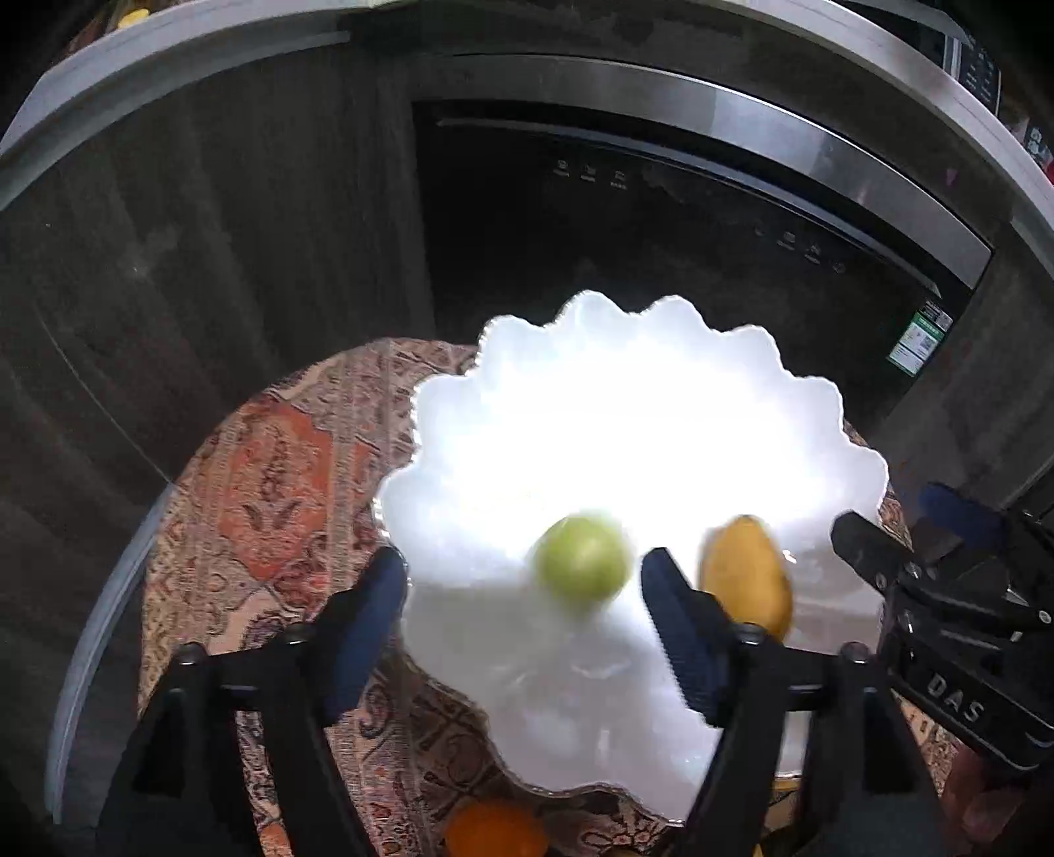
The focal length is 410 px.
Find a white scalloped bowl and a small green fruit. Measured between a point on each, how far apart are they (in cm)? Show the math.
White scalloped bowl: pixel (657, 420), depth ≈ 25.4 cm
Small green fruit: pixel (583, 554), depth ≈ 18.4 cm
Difference across the image ≈ 9.0 cm
Depth difference = 25.4 - 18.4 = 7.0 cm
Total distance = √(difference across the image² + depth difference²) = √(9.0² + 7.0²) = 11.4 cm
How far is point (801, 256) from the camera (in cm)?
26.6
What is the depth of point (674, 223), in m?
0.310
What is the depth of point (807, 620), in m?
0.176
